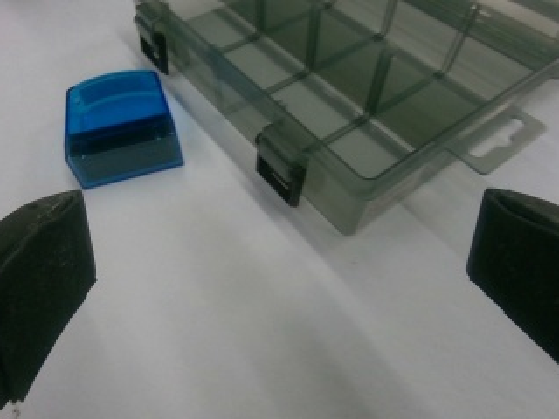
### Give the depth of the case @ (121, 130) relative to the camera. Measure in mm.
About 169 mm

### Give me the range from the camera to the spot at (23, 147). Measure in mm.
About 185 mm

### Give me the range from the camera to the spot at (166, 343). Measure in mm.
About 136 mm

